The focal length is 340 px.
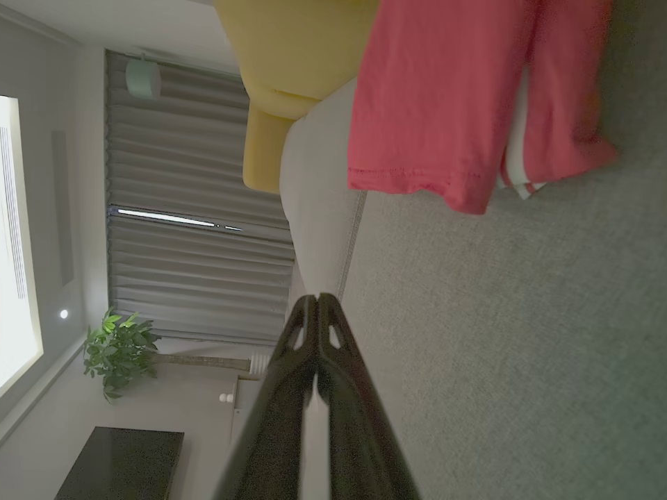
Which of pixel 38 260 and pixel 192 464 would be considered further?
pixel 38 260

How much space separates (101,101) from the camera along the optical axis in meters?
3.126

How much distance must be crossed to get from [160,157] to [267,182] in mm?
1409

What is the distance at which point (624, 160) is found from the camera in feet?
0.409

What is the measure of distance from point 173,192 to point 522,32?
3843mm

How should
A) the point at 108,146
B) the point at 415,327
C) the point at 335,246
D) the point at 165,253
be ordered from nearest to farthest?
the point at 415,327 → the point at 335,246 → the point at 108,146 → the point at 165,253

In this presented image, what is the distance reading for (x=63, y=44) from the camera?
9.370ft

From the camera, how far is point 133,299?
149.25 inches

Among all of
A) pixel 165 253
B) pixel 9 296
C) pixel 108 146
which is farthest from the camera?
pixel 165 253

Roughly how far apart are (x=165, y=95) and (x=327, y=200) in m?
3.327

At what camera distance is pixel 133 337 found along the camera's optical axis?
3.135 m

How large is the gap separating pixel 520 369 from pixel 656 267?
64 mm

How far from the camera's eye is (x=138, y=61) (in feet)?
8.908

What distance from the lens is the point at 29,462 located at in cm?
212.6

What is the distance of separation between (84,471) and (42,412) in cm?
83.1

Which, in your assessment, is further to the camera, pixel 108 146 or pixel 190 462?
pixel 108 146

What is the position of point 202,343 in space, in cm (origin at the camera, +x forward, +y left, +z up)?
(405.1, 161.7, -115.1)

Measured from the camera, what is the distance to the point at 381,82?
0.714 ft

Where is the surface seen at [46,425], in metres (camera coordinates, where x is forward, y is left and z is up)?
(2.447, 2.310, -1.404)

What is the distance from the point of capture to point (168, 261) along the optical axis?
3.725 meters

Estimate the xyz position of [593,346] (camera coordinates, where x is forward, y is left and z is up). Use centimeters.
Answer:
(12.3, -9.3, -3.5)

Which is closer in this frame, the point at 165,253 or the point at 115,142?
the point at 115,142

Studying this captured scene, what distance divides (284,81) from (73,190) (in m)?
3.185
